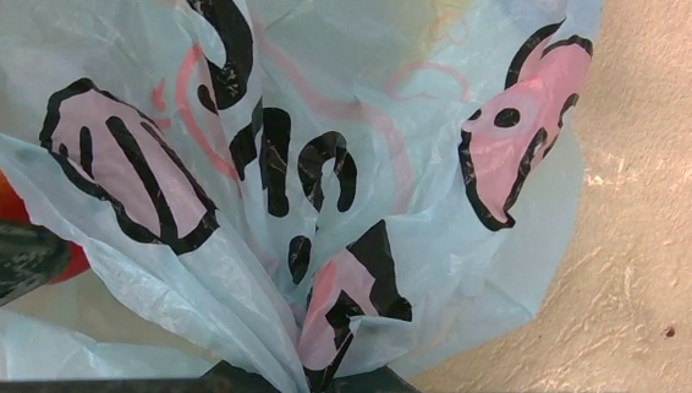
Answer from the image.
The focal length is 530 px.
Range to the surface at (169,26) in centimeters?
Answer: 11.2
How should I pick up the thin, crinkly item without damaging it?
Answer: Pinch a gathered fold gently and lift slowly so the thin plastic doesn't tear.
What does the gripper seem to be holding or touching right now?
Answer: A light-blue plastic bag
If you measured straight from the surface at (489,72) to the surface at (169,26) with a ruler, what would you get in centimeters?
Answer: 7.0
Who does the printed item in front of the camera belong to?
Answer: Can't tell from the photo
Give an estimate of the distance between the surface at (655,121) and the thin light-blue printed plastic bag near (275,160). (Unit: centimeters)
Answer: 12.0
